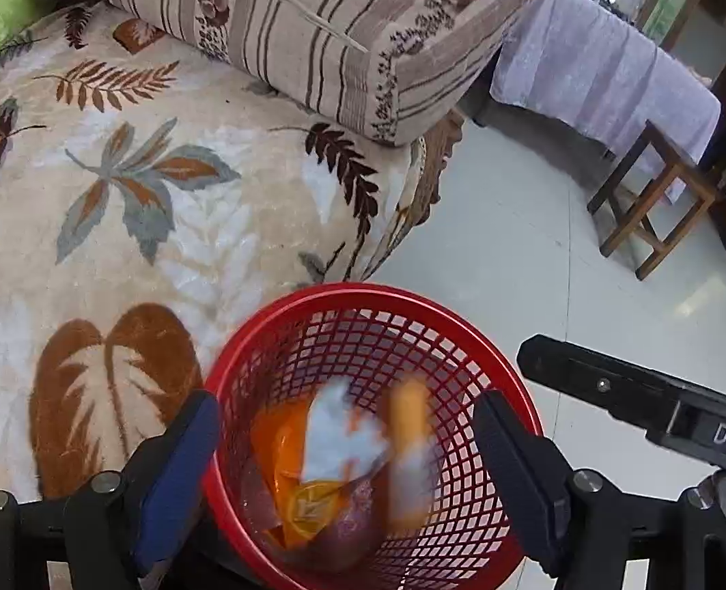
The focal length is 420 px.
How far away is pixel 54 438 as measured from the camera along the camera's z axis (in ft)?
0.516

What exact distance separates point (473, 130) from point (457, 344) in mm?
1583

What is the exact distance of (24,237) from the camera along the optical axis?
0.209 meters

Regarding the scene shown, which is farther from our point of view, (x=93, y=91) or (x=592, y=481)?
(x=93, y=91)

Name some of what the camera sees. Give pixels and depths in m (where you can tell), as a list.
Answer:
- covered table (587, 69): 1.342 m
- red mesh basket (493, 369)
- wooden stool (655, 199): 1.195 m
- leaf-patterned bed (7, 239): 0.203 m

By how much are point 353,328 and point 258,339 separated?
0.265ft

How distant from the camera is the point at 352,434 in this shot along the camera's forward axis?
0.291 meters

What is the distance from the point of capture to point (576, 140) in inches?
84.97

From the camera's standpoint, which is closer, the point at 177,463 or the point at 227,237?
the point at 177,463

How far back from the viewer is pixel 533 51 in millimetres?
1388

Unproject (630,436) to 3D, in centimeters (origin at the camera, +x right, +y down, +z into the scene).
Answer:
(68.3, 36.1, 86.9)

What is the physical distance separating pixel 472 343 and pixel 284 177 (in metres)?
0.198

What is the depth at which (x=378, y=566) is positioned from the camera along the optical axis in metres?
0.251

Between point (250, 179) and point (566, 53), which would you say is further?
point (566, 53)

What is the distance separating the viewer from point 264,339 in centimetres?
23.7

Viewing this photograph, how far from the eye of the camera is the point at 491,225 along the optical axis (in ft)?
3.967

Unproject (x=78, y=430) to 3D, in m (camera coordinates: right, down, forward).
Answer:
(-0.141, 0.069, 0.167)

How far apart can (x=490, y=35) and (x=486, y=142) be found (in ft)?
4.634
